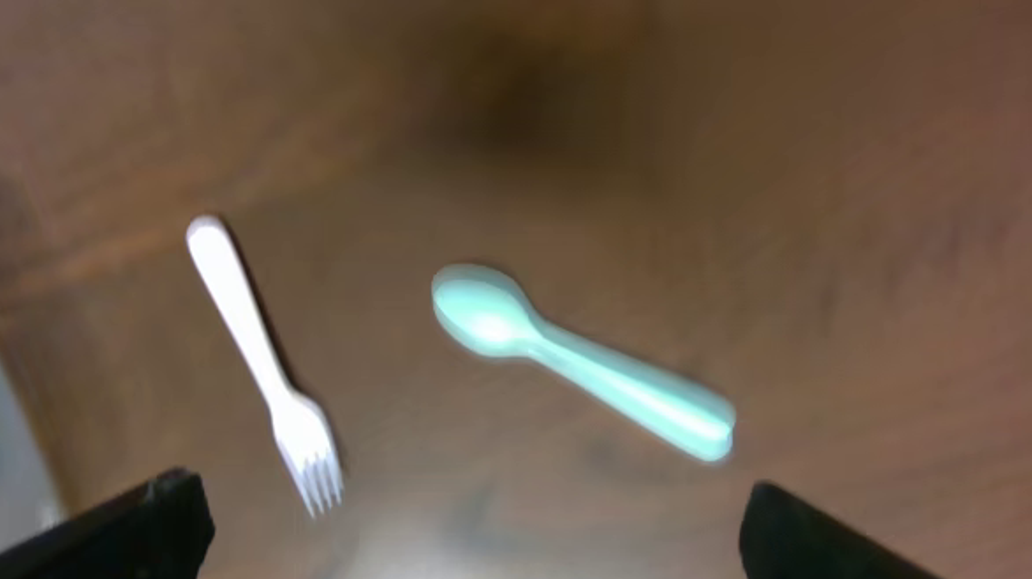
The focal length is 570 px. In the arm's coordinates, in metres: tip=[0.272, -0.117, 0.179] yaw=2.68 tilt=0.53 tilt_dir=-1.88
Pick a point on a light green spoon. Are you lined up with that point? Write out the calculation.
Light green spoon: at (490, 317)
Where the gripper would land: (502, 419)
Gap right in the image ≈ -0.006 m
Gap up in the image ≈ 0.051 m
Image right, in the arm's axes = (cos(yaw), sin(yaw)) = (cos(2.68), sin(2.68)) = (-0.895, 0.445)
Image up, in the arm's axes = (-sin(yaw), cos(yaw)) = (-0.445, -0.895)
Move = gap right × image right + gap up × image up = -0.006 × (-0.895, 0.445) + 0.051 × (-0.445, -0.895) = (-0.017, -0.048) m
Target = tip + move = (0.272, -0.117) + (-0.017, -0.048) = (0.255, -0.165) m
Distance to move = √((-0.017)² + (-0.048)²) = 0.051 m
Lined up (within 0.02 m)? 0.051 ≥ 0.02, so no
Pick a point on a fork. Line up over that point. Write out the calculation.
Fork: at (302, 432)
Where the gripper would land: (502, 419)
Gap right in the image ≈ -0.101 m
Gap up in the image ≈ -0.008 m
Image right, in the arm's axes = (cos(yaw), sin(yaw)) = (cos(2.68), sin(2.68)) = (-0.895, 0.445)
Image up, in the arm's axes = (-sin(yaw), cos(yaw)) = (-0.445, -0.895)
Move = gap right × image right + gap up × image up = -0.101 × (-0.895, 0.445) + (-0.008) × (-0.445, -0.895) = (0.094, -0.038) m
Target = tip + move = (0.272, -0.117) + (0.094, -0.038) = (0.366, -0.155) m
Distance to move = √(0.094² + (-0.038)²) = 0.101 m
Already lined up (within 0.02 m)? 0.101 ≥ 0.02, so no
